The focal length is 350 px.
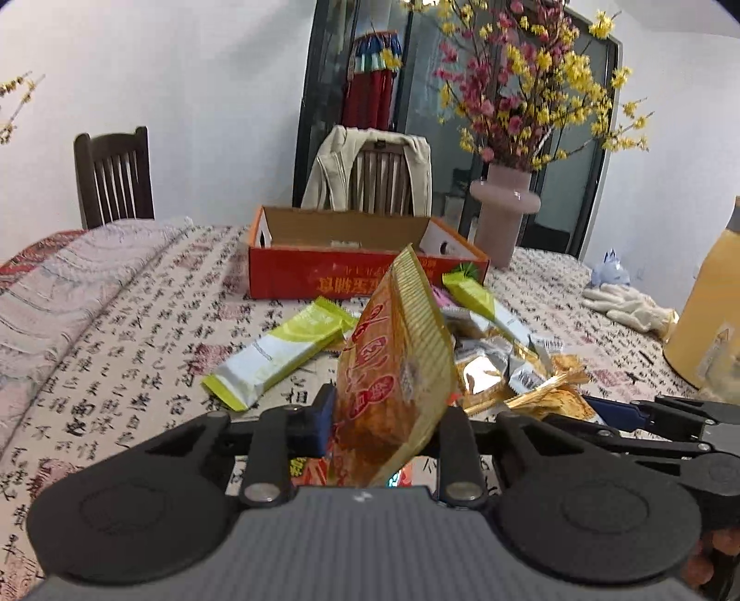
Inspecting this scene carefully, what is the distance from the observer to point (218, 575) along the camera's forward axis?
0.036 m

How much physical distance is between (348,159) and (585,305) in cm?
97.6

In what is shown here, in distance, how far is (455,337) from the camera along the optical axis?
1.117 feet

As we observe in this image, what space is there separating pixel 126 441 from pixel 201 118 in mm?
1787

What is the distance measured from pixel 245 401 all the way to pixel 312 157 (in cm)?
173.3

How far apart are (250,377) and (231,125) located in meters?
1.723

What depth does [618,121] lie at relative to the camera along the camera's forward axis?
6.138ft

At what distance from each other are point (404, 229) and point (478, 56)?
364 mm

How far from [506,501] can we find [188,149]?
1.875 meters

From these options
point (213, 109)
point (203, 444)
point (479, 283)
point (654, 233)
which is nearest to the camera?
point (203, 444)

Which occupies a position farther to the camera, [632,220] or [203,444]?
[632,220]

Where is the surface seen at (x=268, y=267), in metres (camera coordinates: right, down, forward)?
(-0.112, -0.046, 0.389)

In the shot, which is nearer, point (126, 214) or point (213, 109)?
point (126, 214)

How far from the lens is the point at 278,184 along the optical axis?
1.753 m

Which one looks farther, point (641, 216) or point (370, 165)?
point (641, 216)

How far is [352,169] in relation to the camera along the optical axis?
125.5 centimetres

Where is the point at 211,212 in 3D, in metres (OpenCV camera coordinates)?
(-0.836, -0.512, 1.712)

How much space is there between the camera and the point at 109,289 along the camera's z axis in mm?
350

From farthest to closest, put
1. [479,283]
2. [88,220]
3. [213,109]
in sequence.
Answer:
[213,109] > [88,220] > [479,283]

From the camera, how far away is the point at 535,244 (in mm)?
2109

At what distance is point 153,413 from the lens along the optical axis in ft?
0.748

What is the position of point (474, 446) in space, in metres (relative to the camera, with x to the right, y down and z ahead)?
(0.027, 0.034, 0.077)

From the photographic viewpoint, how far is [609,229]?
2.201m
